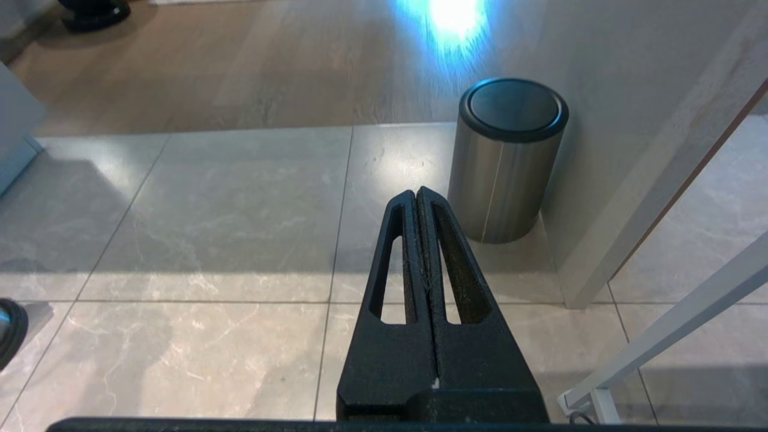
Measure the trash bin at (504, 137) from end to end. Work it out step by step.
Real span ≈ 34.9 cm
Endpoints: (473, 239), (523, 79)
Span in pixels = sqrt((523 - 473)^2 + (239 - 79)^2) = 168 px
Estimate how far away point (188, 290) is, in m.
0.86
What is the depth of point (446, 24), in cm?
150.3
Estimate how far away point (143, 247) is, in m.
0.94
